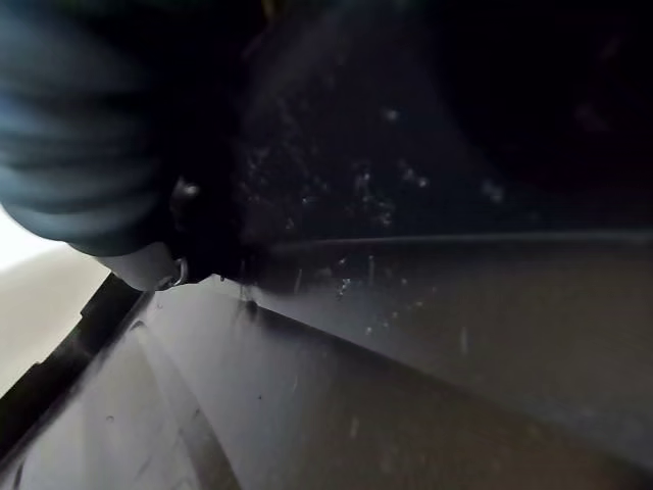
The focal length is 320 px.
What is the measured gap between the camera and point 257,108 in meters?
0.065

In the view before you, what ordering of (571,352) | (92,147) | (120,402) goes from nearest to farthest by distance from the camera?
(571,352) < (92,147) < (120,402)

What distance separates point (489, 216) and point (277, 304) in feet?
0.184

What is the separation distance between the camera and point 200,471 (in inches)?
3.08

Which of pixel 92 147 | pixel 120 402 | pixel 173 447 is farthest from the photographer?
pixel 120 402

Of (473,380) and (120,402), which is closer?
(473,380)

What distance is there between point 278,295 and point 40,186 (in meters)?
0.057

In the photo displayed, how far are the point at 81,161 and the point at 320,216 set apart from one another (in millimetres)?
51

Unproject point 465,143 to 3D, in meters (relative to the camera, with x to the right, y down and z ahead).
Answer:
(0.025, -0.019, 0.051)

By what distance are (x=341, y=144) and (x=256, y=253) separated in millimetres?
53

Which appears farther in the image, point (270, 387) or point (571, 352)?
point (270, 387)

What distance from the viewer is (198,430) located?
0.282 feet

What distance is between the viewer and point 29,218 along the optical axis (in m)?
0.071

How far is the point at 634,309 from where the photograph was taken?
0.124 feet

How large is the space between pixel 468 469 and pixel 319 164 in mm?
58

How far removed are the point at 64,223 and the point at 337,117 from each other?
65 mm

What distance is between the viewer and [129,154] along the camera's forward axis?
6.6cm

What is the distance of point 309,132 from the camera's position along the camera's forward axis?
6.4 centimetres

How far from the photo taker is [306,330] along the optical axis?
76mm

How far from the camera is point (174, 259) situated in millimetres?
97

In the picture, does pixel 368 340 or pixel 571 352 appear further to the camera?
pixel 368 340

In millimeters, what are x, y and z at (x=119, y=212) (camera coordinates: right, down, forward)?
(-45, -11, 76)

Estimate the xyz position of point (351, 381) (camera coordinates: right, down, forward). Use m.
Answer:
(0.008, 0.023, 0.061)
